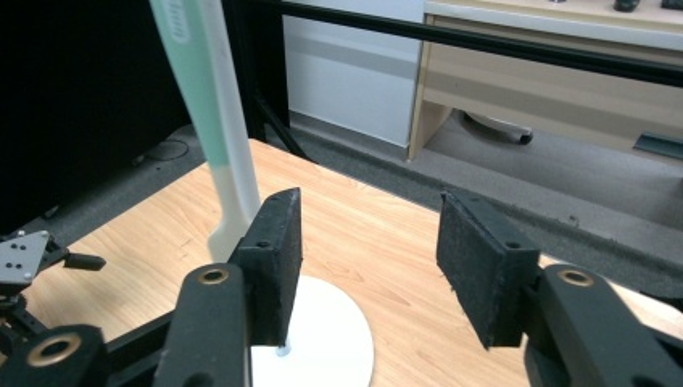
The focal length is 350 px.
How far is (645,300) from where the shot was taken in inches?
18.43

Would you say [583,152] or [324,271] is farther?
[583,152]

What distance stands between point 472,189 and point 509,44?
76.3 centimetres

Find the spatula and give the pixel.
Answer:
(210, 121)

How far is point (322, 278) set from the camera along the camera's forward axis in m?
0.50

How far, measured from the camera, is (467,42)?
97.4 centimetres

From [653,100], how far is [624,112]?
7.5 cm

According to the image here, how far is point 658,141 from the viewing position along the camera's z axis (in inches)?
45.74

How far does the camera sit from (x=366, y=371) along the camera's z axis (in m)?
0.39

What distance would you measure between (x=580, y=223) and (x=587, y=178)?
34.8 cm

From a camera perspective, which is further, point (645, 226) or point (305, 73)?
point (305, 73)

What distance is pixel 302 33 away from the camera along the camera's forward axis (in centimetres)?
165.1

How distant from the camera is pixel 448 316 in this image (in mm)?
450

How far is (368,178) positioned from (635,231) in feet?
3.60

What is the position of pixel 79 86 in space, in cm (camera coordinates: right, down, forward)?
(-98.2, -40.1, 130.5)

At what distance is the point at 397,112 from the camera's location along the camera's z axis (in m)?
1.61

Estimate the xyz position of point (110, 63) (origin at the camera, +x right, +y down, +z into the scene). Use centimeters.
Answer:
(-90.7, -50.9, 136.7)

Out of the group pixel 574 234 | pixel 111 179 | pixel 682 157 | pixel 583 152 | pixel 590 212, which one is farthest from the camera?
pixel 583 152
